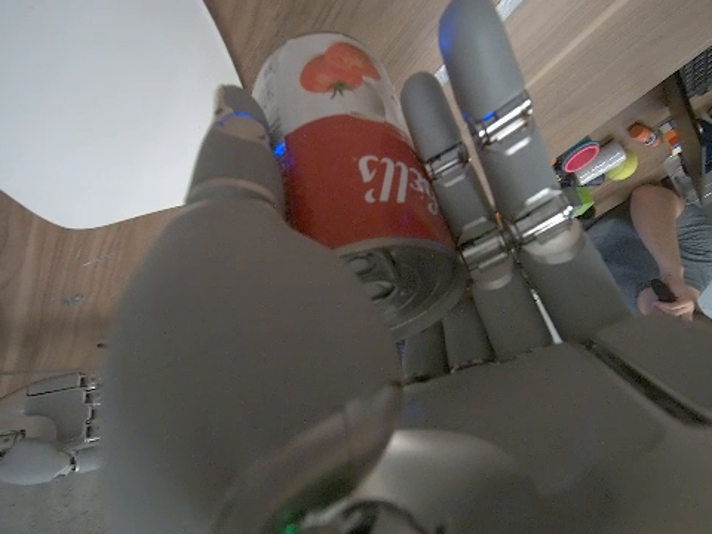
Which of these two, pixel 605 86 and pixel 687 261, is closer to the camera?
pixel 605 86

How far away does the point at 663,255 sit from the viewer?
81.3 centimetres

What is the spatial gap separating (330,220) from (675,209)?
1.243m

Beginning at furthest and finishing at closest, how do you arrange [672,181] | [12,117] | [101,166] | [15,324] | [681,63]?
[672,181] → [15,324] → [681,63] → [101,166] → [12,117]

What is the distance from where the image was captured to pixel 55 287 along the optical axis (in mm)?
443

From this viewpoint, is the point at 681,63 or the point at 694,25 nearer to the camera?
the point at 694,25

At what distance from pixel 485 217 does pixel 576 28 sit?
0.339 metres

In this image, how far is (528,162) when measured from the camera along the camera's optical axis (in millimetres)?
87

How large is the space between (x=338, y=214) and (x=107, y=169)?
1.015 ft

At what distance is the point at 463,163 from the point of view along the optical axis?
0.350 ft

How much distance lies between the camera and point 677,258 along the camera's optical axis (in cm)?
78.7

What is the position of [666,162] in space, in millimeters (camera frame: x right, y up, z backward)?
(865, 267, -864)

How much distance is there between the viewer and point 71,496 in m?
0.733

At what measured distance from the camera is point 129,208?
0.342 metres

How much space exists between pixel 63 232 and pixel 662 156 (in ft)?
4.067

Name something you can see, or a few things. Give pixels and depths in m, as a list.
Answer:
- soup can (350,165): 0.094 m

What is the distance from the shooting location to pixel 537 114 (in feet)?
1.310

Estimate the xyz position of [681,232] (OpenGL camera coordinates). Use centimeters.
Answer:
(100.4, 9.8, -94.4)
